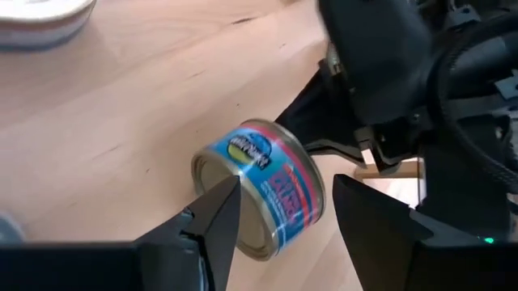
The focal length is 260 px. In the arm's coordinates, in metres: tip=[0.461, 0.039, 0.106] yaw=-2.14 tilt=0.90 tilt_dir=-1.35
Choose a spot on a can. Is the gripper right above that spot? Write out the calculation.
Can: pixel (260, 153)
Going straight down, the gripper lands at: (171, 196)
Offset right in the picture ≈ 0.009 m
Offset up in the picture ≈ 0.020 m
Picture right, in the arm's axes = (cos(yaw), sin(yaw)) = (cos(-2.14), sin(-2.14)) = (-0.539, -0.842)
Picture up, in the arm's axes = (-sin(yaw), cos(yaw)) = (0.842, -0.539)
Move = offset right × picture right + offset up × picture up = 0.009 × (-0.539, -0.842) + 0.020 × (0.842, -0.539) = (0.012, -0.018) m
Target = tip + move = (0.461, 0.039) + (0.012, -0.018) = (0.473, 0.021) m
Distance to move = √(0.012² + (-0.018)²) = 0.022 m
Lined up (within 0.02 m)? 0.022 ≥ 0.02, so no
